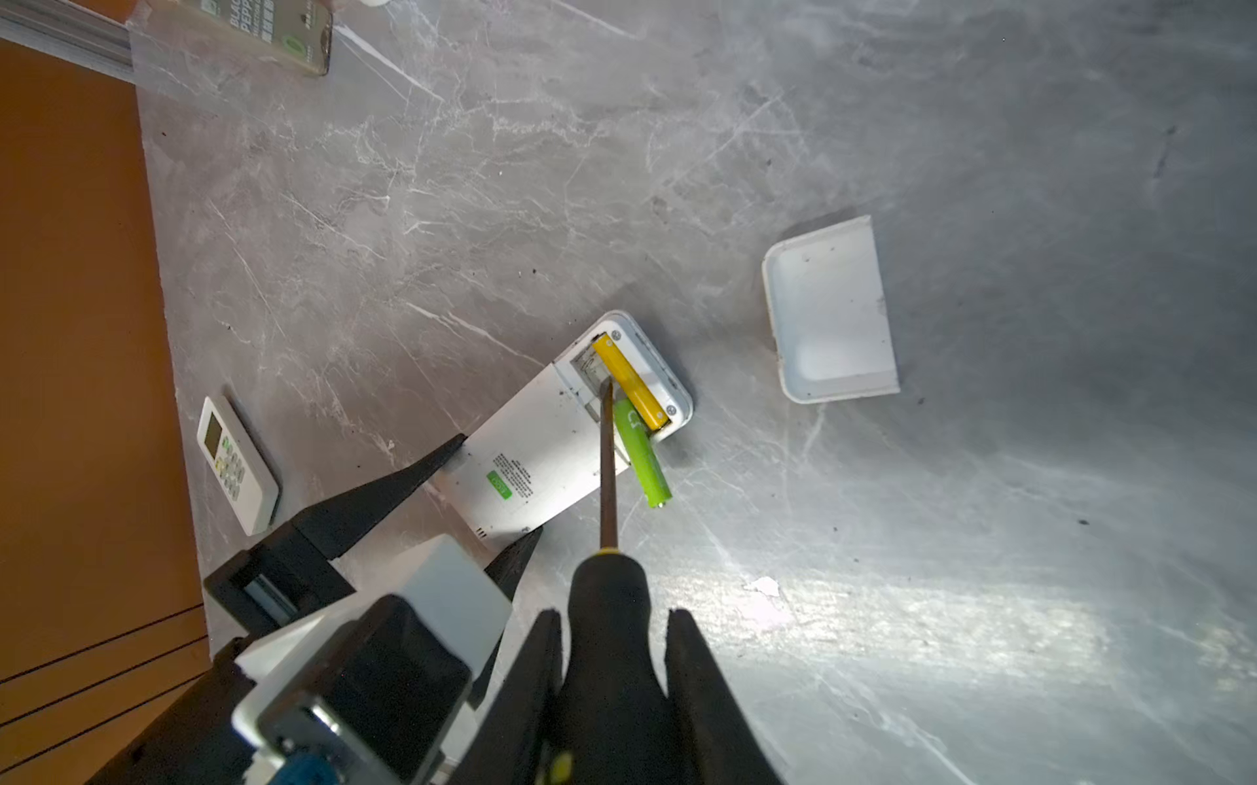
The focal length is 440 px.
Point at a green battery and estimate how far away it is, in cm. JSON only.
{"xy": [635, 437], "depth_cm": 17.9}
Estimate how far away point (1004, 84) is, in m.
0.134
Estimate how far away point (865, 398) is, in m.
0.157
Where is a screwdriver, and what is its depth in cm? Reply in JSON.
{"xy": [617, 737], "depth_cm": 6.3}
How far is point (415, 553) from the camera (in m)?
0.121
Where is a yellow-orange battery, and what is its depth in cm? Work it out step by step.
Position in the image: (626, 377)
Edge pixels: (598, 336), (661, 427)
Apparent size = sqrt((661 - 598)^2 + (427 - 336)^2) = 111 px
Physical size: about 4.3 cm
Distance from the camera = focal length * physical size / apparent size = 440 * 4.3 / 111 = 17.0 cm
